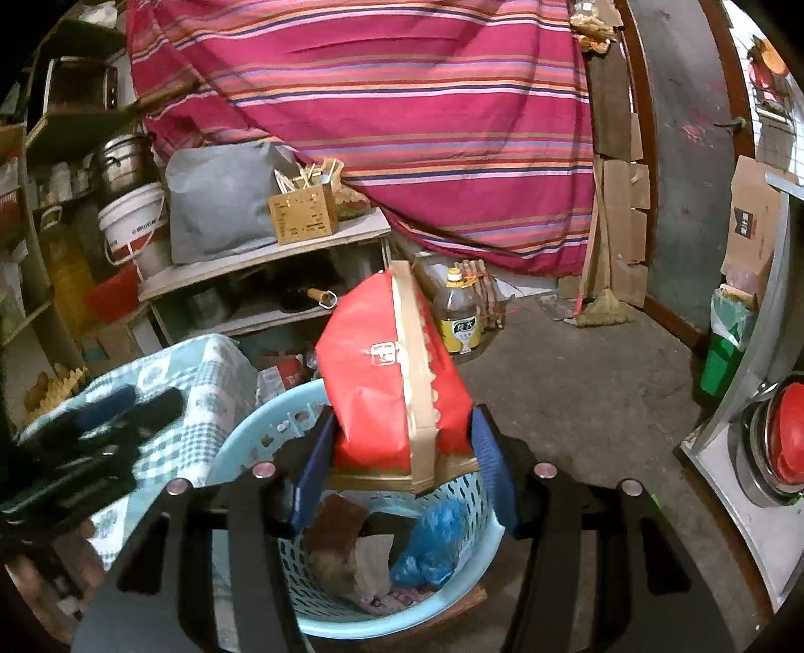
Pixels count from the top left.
Does the bag @ 400,400 span more than 0.9 in in width?
(A) Yes (B) No
A
Ignoring left and right, is the bag @ 400,400 up or down from the light blue basket @ 484,536 in the picture?
(A) up (B) down
A
Looking at the bag @ 400,400, would the light blue basket @ 484,536 have to come closer to the camera or go farther from it to end up there?
(A) closer (B) farther
A
